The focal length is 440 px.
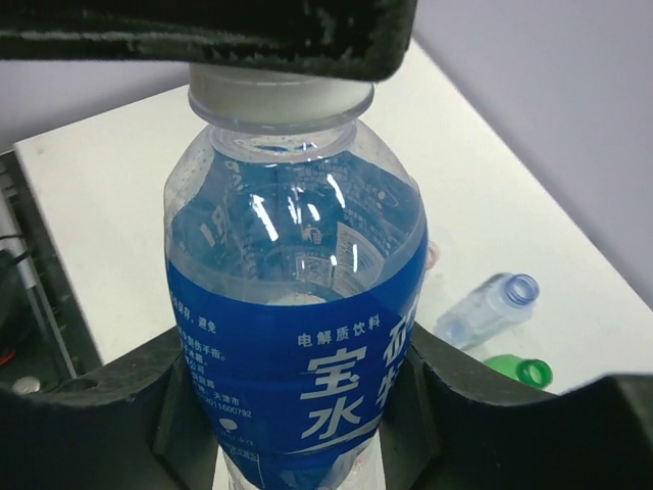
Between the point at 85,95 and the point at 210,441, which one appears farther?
the point at 85,95

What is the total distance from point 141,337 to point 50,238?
0.192 m

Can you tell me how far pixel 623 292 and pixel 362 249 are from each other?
2.415 ft

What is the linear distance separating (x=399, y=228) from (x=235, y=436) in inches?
2.25

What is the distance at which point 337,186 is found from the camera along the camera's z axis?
0.079m

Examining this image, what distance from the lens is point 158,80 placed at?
0.704 meters

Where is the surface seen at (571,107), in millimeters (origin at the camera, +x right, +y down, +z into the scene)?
(348, -195, 638)

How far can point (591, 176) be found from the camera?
662 millimetres

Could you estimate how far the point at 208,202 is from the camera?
79 millimetres

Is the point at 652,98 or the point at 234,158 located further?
the point at 652,98

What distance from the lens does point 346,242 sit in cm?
7.8

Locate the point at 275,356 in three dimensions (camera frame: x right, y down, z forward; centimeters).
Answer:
(-0.9, 2.0, 7.9)

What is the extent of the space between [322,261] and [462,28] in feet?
2.575

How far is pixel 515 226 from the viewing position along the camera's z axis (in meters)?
0.692

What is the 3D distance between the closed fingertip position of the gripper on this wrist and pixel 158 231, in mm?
511

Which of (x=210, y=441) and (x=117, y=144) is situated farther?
(x=117, y=144)

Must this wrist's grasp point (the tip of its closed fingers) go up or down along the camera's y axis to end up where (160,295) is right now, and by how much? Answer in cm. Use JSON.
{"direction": "down", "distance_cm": 4.8}

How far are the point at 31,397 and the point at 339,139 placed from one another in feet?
0.194

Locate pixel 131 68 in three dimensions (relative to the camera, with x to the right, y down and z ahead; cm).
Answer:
(-29.8, -26.8, 65.9)

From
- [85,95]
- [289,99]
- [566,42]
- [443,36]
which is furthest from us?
[443,36]

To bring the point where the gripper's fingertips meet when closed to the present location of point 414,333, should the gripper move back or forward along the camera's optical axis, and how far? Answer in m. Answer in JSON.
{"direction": "back", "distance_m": 0.045}

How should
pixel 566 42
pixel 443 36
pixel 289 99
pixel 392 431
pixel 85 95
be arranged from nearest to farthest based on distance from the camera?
pixel 289 99
pixel 392 431
pixel 566 42
pixel 85 95
pixel 443 36

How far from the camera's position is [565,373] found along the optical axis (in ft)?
1.978

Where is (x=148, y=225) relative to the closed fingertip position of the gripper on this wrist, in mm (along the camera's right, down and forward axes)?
(-240, -46, 458)

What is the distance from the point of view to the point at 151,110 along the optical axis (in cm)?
69.1

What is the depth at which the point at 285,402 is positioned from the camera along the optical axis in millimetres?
86

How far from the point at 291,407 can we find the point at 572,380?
631 mm
